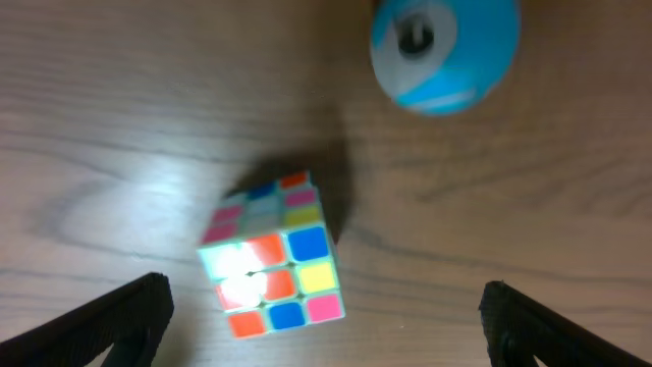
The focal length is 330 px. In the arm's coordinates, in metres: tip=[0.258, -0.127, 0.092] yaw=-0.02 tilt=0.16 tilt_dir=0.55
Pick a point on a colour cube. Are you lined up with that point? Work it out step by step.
Colour cube: at (266, 251)
Going straight down, the gripper lands at: (308, 227)
Offset right in the image ≈ -0.019 m
Offset up in the image ≈ -0.010 m
Image right, in the arm's axes = (cos(yaw), sin(yaw)) = (cos(-0.02), sin(-0.02)) = (1.000, -0.020)
Image up, in the arm's axes = (-sin(yaw), cos(yaw)) = (0.020, 1.000)
Move = offset right * image right + offset up * image up = -0.019 * (1.000, -0.020) + (-0.010) * (0.020, 1.000) = (-0.019, -0.010) m
Goal = tip + move = (0.258, -0.127) + (-0.019, -0.010) = (0.239, -0.137) m
Length of the move = sqrt((-0.019)^2 + (-0.010)^2) = 0.021 m
Lined up (within 0.02 m)? 0.021 >= 0.02, so no
